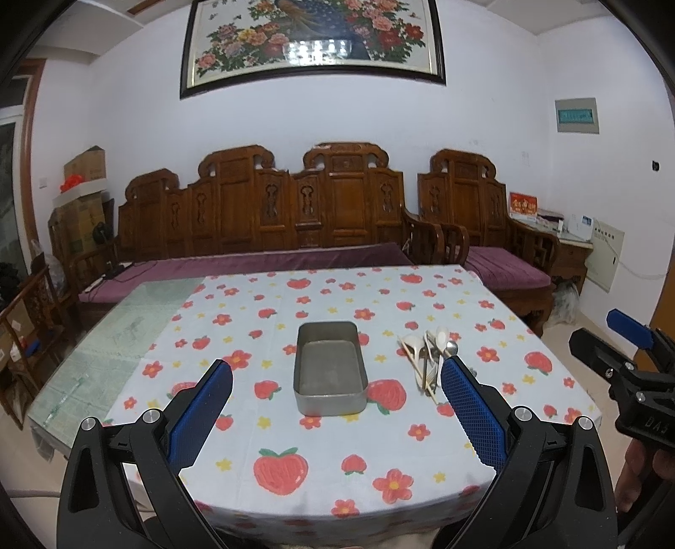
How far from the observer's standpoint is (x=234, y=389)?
44.3 cm

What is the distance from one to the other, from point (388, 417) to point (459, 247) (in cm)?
89.7

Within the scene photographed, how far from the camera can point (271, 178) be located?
1.462 meters

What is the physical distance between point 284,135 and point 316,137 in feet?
0.666

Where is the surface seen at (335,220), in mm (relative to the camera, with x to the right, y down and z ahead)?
(-9, -399, 1527)

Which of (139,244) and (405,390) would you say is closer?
(405,390)

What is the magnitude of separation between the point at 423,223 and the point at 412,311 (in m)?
0.634

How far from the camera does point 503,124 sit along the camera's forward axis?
132.9 cm

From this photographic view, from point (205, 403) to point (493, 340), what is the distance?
64.0 centimetres

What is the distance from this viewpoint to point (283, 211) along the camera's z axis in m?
1.506

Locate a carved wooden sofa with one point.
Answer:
(270, 220)

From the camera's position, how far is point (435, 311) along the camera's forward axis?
2.221ft

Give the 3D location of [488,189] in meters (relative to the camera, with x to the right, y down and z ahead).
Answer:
(1.051, -0.679, 1.492)

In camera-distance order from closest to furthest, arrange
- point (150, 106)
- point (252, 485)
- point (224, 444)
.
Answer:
1. point (252, 485)
2. point (224, 444)
3. point (150, 106)

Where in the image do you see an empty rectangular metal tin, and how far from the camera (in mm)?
(330, 368), 500 mm

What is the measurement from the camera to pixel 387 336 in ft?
1.939

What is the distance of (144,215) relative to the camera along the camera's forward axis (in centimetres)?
144.3

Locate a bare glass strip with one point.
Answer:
[106,338]

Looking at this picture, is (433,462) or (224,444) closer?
(433,462)

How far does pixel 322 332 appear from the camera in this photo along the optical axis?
0.566 m
